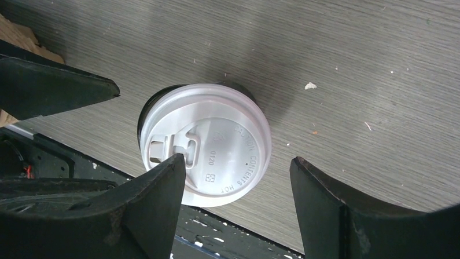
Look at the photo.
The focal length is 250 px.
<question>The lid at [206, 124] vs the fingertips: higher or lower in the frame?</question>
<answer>higher</answer>
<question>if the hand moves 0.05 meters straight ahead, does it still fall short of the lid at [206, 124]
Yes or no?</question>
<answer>no</answer>
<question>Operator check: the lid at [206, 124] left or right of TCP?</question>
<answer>left</answer>
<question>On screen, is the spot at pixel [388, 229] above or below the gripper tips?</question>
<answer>below</answer>
